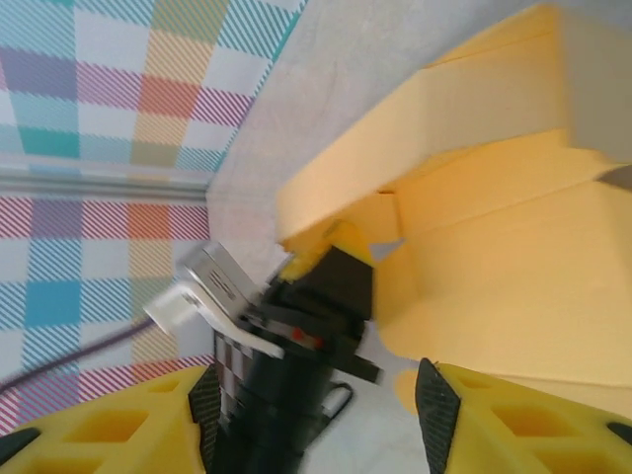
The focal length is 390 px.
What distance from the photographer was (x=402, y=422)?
12.73 inches

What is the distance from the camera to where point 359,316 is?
0.258m

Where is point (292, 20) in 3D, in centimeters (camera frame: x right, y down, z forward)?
(-2.6, -30.1, 53.2)

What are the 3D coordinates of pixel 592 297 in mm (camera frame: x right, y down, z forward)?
(145, 31, 198)

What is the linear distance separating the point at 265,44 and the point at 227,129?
0.685 feet

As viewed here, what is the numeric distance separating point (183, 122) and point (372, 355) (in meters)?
0.549

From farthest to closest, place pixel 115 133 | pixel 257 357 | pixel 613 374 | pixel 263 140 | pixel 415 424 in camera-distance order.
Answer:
pixel 115 133 > pixel 263 140 > pixel 415 424 > pixel 257 357 > pixel 613 374

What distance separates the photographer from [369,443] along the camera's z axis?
14.23 inches

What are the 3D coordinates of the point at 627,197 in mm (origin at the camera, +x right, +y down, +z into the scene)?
(153, -20, 186)

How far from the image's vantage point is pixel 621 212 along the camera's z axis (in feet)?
0.615

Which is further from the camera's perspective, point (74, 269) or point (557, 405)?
point (74, 269)

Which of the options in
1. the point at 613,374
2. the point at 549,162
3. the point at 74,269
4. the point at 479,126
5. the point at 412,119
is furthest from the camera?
the point at 74,269

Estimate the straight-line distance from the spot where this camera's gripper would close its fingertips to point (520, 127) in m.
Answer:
0.094

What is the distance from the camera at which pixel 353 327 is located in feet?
0.861

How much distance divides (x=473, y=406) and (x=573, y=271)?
0.178 meters

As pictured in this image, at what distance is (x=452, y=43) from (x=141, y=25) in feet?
1.377

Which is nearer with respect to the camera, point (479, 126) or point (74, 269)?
point (479, 126)

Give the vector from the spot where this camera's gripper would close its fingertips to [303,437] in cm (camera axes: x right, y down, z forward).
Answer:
(-0.6, 8.4, 13.8)

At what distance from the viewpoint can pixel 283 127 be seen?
53.1 cm

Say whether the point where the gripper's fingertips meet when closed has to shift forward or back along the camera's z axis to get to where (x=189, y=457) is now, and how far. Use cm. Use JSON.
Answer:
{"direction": "back", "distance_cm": 1.9}

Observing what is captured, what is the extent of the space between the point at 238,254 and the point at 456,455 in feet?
2.106

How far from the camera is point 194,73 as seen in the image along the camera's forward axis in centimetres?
59.7

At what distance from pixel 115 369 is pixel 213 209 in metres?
0.364

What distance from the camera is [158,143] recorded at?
2.445ft

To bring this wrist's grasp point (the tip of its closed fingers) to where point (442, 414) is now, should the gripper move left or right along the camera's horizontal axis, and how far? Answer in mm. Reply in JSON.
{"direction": "right", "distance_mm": 24}

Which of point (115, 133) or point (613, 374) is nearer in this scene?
point (613, 374)

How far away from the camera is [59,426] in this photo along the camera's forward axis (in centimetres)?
6.4
